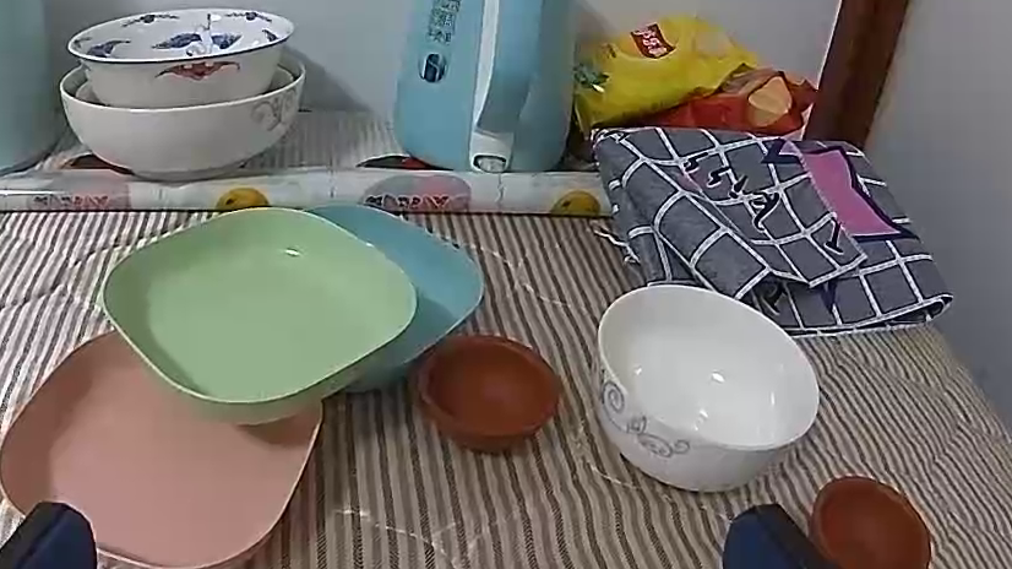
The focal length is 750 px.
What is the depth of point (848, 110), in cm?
73.0
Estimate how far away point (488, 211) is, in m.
0.55
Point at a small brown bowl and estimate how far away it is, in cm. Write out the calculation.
Location: (488, 393)
Edge pixels: (440, 343), (531, 434)
Size in pixels = √((531 − 440)² + (434 − 343)²) = 129 px
Real size ≈ 6.7 cm
Distance = focal length × real size / size in pixels = 750 × 6.7 / 129 = 39.0 cm
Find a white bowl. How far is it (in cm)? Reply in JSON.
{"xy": [706, 393], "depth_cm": 39.6}
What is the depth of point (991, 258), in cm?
55.2
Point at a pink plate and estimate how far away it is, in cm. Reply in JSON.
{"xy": [175, 492], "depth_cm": 33.0}
